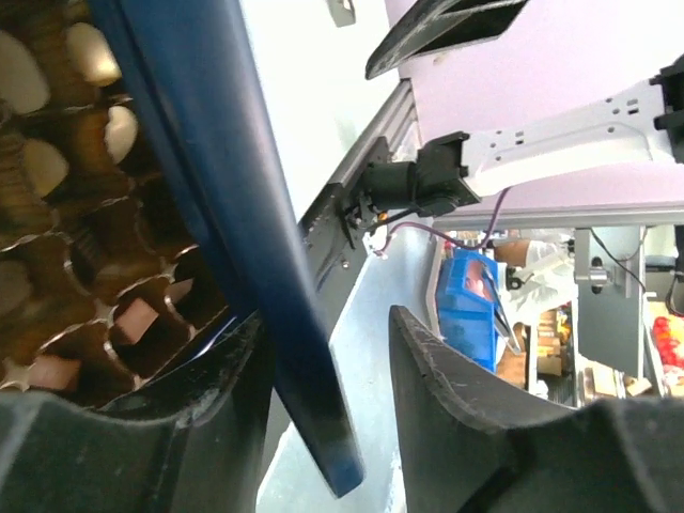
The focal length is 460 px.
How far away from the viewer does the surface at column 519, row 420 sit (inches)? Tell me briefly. About 2.4 inches from the camera.
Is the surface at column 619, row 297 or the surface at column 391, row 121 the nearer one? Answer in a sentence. It's the surface at column 391, row 121.
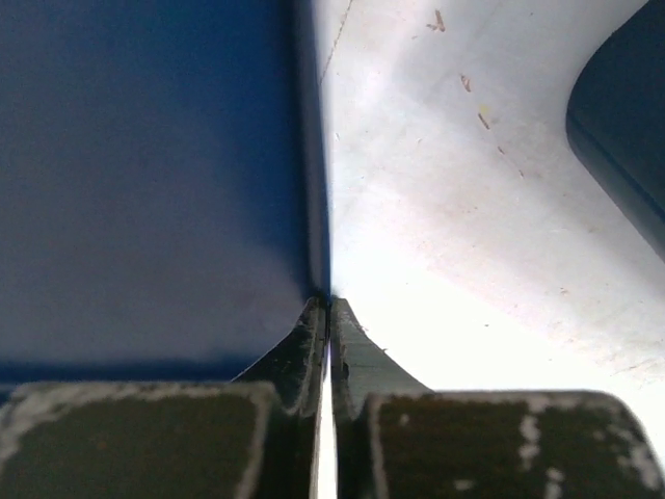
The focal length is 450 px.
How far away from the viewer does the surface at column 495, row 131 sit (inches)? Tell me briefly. About 4.4 inches from the camera.
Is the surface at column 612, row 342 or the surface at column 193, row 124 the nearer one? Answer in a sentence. It's the surface at column 193, row 124.
